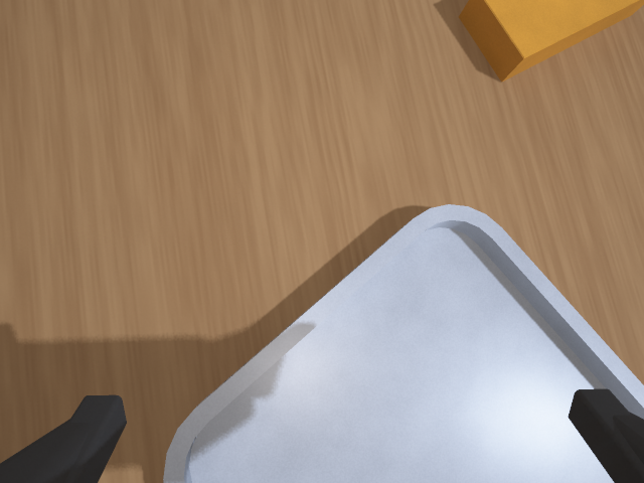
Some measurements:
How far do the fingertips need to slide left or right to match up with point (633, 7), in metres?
right: 0.172 m
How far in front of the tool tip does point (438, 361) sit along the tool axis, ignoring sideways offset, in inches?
3.4 in
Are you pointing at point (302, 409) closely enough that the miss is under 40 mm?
no
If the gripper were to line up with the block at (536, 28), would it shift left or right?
right
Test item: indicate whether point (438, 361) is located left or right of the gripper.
right
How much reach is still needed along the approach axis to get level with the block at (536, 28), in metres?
0.168 m
